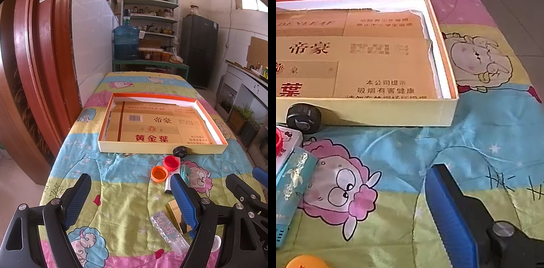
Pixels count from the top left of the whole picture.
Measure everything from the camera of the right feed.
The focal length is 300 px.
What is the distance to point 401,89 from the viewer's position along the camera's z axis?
0.30 metres

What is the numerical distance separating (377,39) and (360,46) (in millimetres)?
25

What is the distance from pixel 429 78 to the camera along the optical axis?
1.024 feet

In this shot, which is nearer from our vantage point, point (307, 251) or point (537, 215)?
point (307, 251)

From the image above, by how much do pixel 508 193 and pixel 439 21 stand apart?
26.6 centimetres

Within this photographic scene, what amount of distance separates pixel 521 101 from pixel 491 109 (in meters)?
0.04

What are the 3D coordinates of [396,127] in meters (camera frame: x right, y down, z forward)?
(-0.012, -0.006, 0.266)

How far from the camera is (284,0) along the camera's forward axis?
0.38 meters

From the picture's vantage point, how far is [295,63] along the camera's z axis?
0.31 meters

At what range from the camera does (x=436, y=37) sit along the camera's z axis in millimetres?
333

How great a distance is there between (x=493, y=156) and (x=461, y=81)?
98 mm

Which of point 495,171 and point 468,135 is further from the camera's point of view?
point 468,135

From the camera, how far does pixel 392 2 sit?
1.310 feet

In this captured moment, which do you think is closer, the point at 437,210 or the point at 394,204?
the point at 437,210

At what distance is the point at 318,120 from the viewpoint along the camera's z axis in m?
0.24

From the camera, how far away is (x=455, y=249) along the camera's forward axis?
0.294 feet

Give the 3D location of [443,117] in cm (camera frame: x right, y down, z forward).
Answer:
(3.0, -1.3, 26.3)
